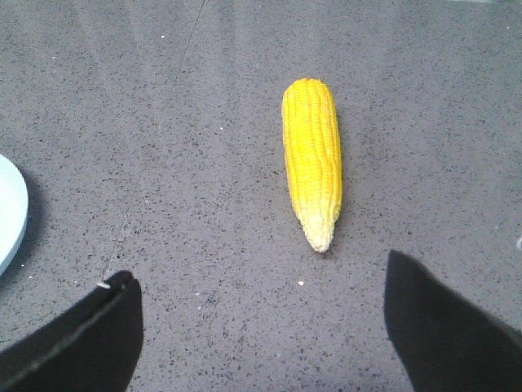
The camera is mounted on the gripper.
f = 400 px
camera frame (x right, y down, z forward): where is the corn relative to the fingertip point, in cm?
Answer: (4.2, -7.9, 22.5)
